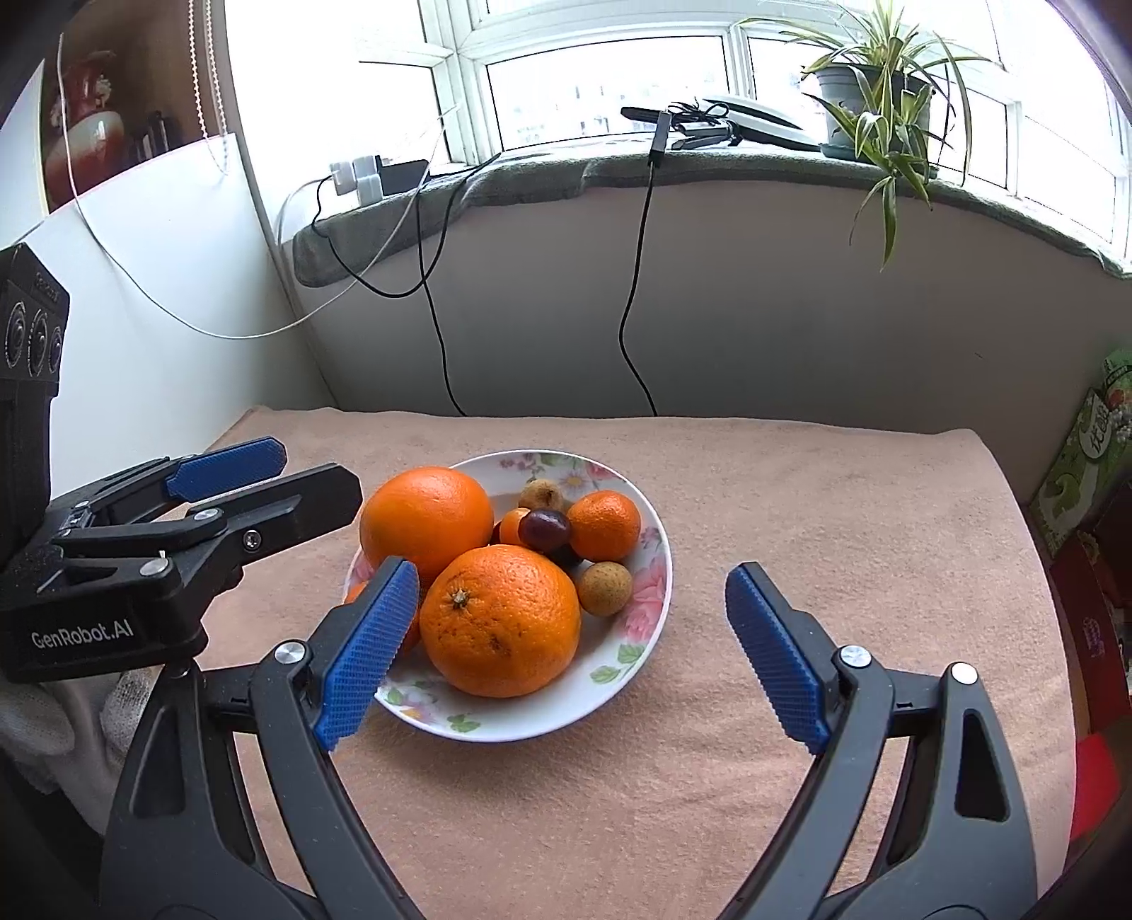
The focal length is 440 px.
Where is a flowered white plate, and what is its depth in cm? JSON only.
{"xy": [615, 647], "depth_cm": 18.0}
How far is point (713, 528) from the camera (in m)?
0.248
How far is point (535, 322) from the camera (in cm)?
45.6
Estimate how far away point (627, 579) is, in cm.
19.3
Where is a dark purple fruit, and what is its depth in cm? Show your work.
Location: (544, 529)
Edge pixels: (518, 523), (570, 536)
Apparent size = sqrt((570 - 518)^2 + (536 - 523)^2) = 54 px
Real size ≈ 2.5 cm
Distance from the camera = focal length * real size / apparent size = 440 * 2.5 / 54 = 20.4 cm
